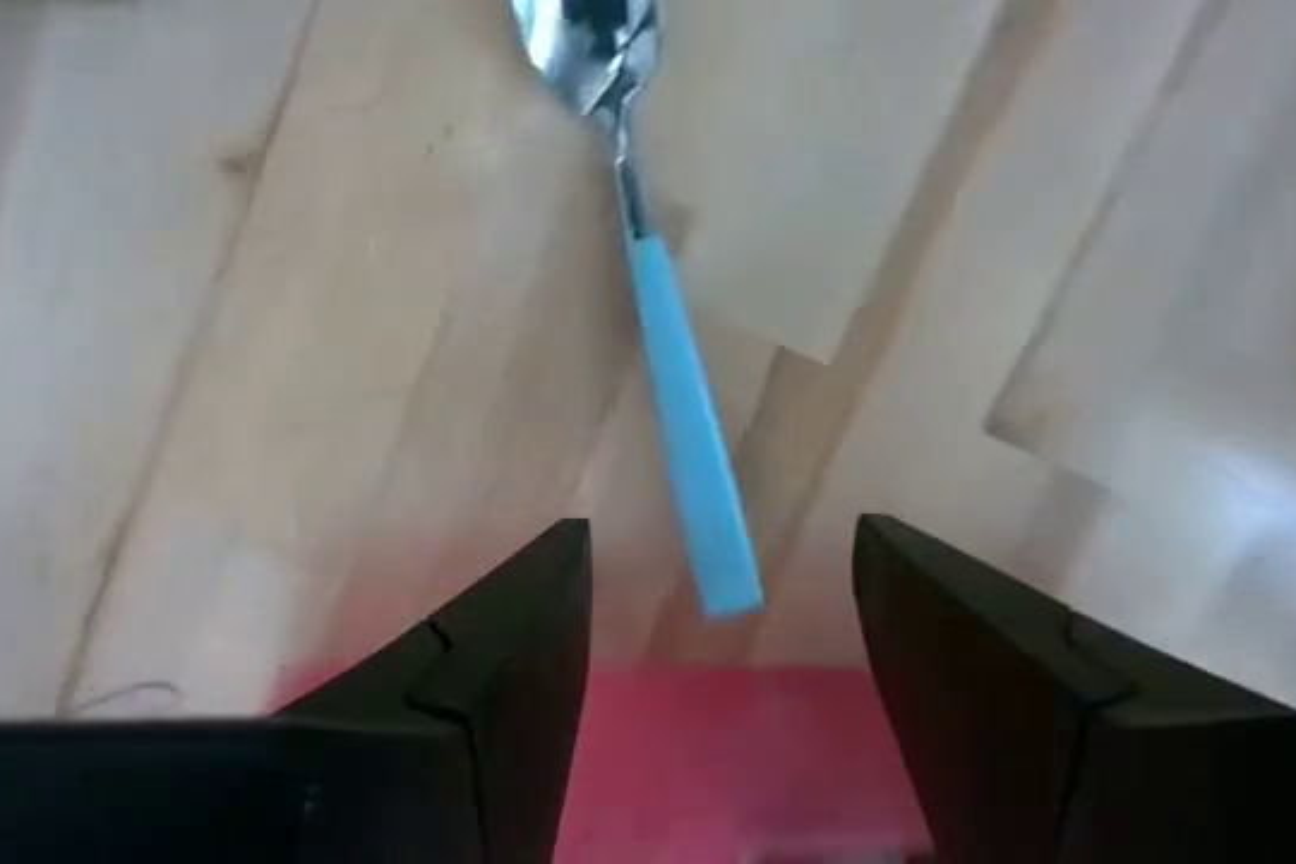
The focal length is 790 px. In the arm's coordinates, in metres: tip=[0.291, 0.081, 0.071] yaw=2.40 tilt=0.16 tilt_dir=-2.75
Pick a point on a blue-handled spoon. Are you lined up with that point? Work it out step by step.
Blue-handled spoon: at (670, 433)
Where the gripper would land: (690, 439)
Error right in the image ≈ -0.004 m
Error up in the image ≈ 0.002 m
Image right, in the arm's axes = (cos(yaw), sin(yaw)) = (cos(2.40), sin(2.40)) = (-0.737, 0.675)
Image up, in the arm's axes = (-sin(yaw), cos(yaw)) = (-0.675, -0.737)
Move = error right × image right + error up × image up = -0.004 × (-0.737, 0.675) + 0.002 × (-0.675, -0.737) = (0.002, -0.004) m
New position = tip + move = (0.291, 0.081) + (0.002, -0.004) = (0.293, 0.077) m
Length of the move = √(0.002² + (-0.004)²) = 0.004 m
Lined up (within 0.02 m)? 0.004 < 0.02, so yes
